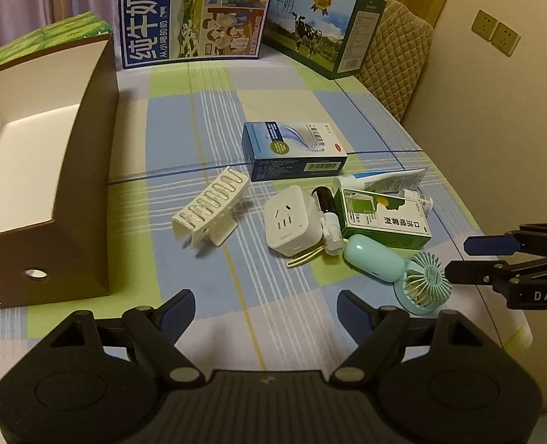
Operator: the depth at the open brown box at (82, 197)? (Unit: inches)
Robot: 7.3 in or so.
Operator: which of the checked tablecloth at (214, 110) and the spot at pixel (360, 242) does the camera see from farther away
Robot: The checked tablecloth at (214, 110), I'd say.
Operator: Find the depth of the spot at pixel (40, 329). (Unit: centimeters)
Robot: 18.0 cm from the camera.
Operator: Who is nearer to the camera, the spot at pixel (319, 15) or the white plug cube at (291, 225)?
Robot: The white plug cube at (291, 225), I think.
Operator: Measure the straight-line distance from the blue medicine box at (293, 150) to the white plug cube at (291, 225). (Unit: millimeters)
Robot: Roughly 107 mm in a straight line.
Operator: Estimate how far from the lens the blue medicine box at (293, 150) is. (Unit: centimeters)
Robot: It's 31.9 cm away.
